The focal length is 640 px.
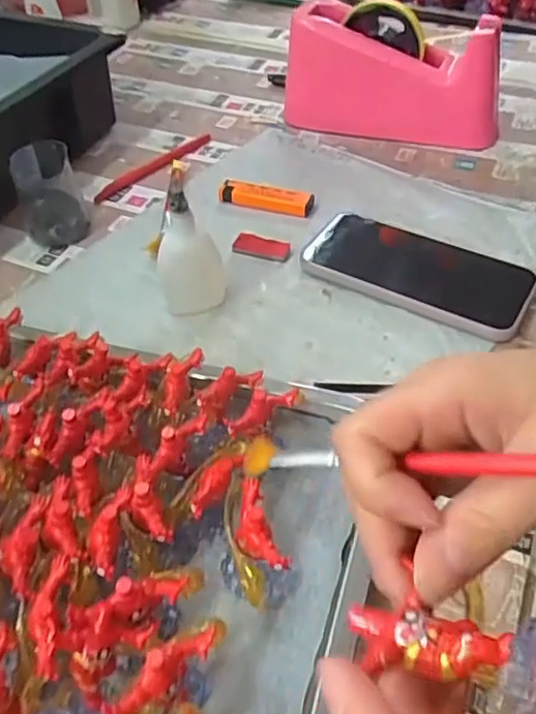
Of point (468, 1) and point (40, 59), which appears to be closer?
point (40, 59)

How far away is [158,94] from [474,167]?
373mm

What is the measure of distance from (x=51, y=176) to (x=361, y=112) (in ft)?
0.99

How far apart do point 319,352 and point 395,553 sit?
24.4 cm

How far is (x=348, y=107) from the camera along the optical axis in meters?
0.62

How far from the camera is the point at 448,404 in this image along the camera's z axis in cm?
19.0

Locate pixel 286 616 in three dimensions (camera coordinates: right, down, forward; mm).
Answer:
(9, 121, 310)

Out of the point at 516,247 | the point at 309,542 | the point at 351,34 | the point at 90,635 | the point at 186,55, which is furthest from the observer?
the point at 186,55

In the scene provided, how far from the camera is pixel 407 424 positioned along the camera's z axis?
0.631 ft

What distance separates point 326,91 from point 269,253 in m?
0.22

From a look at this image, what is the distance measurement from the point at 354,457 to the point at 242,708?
0.16 metres

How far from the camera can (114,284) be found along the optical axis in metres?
0.50

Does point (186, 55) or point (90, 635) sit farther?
point (186, 55)

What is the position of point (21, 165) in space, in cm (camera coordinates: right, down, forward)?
(-20.5, -15.9, 52.5)

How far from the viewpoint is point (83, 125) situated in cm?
62.2

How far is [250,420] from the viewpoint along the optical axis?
0.34 metres

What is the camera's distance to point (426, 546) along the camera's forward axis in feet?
0.61

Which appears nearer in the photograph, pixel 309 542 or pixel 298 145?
pixel 309 542

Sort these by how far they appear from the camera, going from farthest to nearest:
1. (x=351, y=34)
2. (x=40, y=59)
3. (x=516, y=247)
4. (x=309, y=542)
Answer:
(x=40, y=59) > (x=351, y=34) > (x=516, y=247) > (x=309, y=542)

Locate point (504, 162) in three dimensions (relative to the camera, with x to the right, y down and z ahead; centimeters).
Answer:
(21.9, -18.0, 58.4)

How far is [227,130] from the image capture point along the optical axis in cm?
65.9

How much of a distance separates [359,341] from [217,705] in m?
0.24

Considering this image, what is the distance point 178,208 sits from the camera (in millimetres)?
412
